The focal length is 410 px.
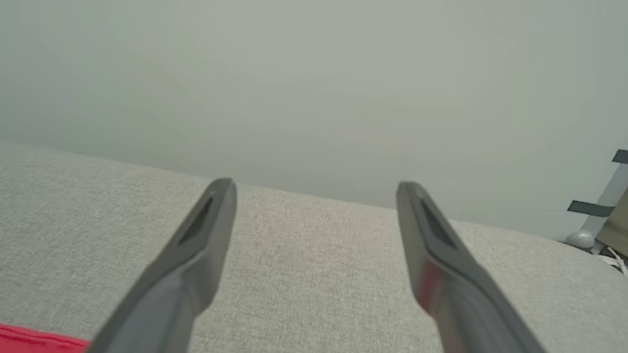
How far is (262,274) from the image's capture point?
0.29m

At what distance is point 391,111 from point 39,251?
443 millimetres

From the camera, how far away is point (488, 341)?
0.07 meters

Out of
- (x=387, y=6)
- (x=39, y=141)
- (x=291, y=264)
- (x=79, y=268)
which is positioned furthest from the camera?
(x=39, y=141)

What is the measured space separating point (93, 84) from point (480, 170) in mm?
594

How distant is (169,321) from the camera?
0.229 feet

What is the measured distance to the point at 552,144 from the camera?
1.855ft

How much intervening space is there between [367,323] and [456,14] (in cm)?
39.4

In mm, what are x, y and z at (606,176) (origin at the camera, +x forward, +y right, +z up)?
(585, 419, -1)

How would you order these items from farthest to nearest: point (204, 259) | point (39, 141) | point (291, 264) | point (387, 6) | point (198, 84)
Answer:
point (39, 141), point (198, 84), point (387, 6), point (291, 264), point (204, 259)

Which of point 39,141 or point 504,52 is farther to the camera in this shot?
point 39,141

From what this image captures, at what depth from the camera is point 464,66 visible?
1.714 feet

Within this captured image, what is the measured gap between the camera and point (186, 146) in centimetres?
63.4

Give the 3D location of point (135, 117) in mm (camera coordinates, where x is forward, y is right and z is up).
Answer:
(617, -279, 91)

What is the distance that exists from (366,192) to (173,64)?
34.8 centimetres

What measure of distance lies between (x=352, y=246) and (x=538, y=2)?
37.8 cm

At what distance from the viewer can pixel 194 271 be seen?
0.08m

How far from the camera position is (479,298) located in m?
0.07

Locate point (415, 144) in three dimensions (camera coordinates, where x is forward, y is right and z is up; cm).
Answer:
(58.8, 14.7, 4.7)

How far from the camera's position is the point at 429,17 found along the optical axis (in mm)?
495

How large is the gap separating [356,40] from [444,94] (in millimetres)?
140

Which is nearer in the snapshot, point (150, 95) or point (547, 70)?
point (547, 70)

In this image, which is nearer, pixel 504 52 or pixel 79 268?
pixel 79 268
